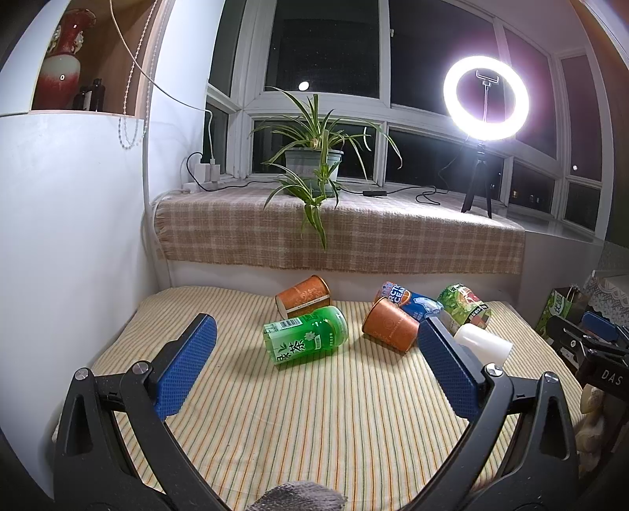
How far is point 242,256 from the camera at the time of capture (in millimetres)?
491

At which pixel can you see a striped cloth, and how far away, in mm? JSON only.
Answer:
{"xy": [315, 413], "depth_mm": 244}

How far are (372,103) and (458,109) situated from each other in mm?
639

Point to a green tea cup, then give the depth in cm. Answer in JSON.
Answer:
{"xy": [305, 340], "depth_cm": 31.8}

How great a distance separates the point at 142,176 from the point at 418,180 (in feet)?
4.14

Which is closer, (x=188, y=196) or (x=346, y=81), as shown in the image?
(x=188, y=196)

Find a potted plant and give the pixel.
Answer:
[315,161]

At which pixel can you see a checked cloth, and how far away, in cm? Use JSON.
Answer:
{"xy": [338, 232], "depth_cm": 47.2}

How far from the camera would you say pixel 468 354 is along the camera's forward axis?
2.83 inches

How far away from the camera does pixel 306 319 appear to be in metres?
0.34

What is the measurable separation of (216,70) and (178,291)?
106.7 cm

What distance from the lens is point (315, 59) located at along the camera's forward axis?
0.98 meters

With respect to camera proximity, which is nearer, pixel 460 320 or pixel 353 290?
pixel 460 320

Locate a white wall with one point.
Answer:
[79, 197]

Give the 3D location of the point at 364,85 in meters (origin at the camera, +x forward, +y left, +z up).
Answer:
(1.024, -0.253, 0.844)

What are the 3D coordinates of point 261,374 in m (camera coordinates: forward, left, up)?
(0.300, 0.075, -0.175)

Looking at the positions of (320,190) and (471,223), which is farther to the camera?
(471,223)

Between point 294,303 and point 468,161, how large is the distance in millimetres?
1370

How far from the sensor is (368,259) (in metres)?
0.49

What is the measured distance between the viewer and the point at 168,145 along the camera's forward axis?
49.4 cm

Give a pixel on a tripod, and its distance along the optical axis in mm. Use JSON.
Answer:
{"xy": [486, 98], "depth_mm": 449}

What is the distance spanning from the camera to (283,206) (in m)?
0.46

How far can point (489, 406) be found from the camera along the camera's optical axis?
0.151ft
